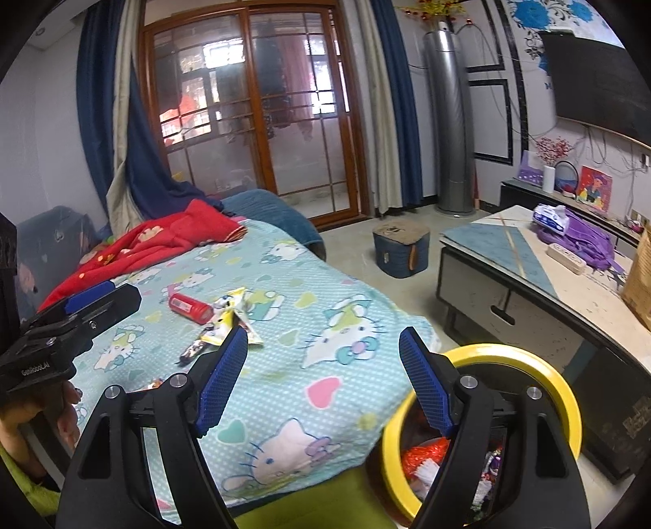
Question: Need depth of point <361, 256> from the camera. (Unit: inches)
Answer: about 64.9in

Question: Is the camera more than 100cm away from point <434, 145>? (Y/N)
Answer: Y

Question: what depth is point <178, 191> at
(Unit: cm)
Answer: about 139.8cm

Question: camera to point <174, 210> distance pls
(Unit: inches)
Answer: about 51.9in

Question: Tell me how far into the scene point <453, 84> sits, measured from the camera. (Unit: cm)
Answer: about 149.1cm

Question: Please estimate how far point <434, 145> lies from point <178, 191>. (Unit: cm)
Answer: about 227.7cm

